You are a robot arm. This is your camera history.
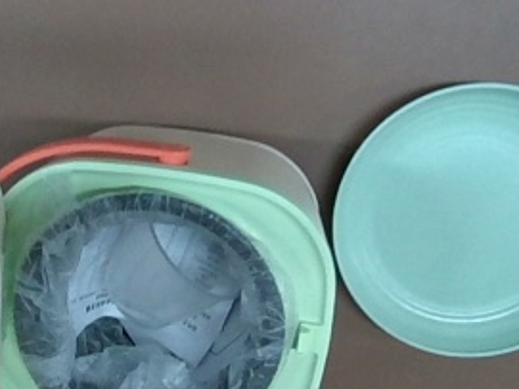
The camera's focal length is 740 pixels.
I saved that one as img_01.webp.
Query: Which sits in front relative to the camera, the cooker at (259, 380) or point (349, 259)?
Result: the cooker at (259, 380)
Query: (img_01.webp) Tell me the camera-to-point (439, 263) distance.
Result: 54 cm
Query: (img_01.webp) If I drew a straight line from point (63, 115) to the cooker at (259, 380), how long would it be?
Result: 26 cm
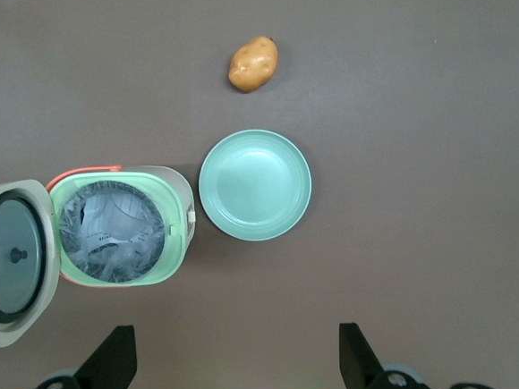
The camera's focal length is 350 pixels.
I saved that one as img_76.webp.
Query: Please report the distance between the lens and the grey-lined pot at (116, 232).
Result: 45 cm
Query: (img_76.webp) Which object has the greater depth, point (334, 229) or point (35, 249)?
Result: point (334, 229)
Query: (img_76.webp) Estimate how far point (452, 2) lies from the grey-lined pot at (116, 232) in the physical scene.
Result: 66 cm
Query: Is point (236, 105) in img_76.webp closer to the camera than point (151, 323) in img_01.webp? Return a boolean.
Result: false
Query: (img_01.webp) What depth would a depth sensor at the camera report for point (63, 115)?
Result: 53 cm
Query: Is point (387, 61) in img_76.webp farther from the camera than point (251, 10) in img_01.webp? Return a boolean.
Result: true
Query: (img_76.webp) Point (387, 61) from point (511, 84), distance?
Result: 23 cm
